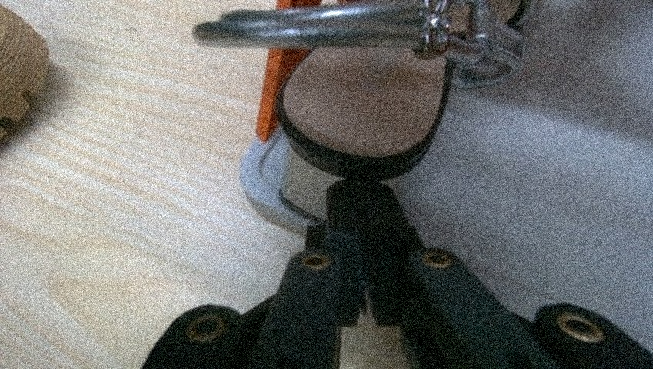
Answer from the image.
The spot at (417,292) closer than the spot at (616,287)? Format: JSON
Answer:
{"estimate": true}
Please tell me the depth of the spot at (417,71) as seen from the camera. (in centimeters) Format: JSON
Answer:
{"estimate_cm": 11.7}
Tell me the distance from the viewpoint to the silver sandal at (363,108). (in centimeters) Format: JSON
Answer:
{"estimate_cm": 11.4}
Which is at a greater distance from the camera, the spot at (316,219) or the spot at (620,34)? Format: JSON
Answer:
{"estimate": "spot at (620,34)"}
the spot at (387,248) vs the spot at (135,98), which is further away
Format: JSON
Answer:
{"estimate": "spot at (135,98)"}
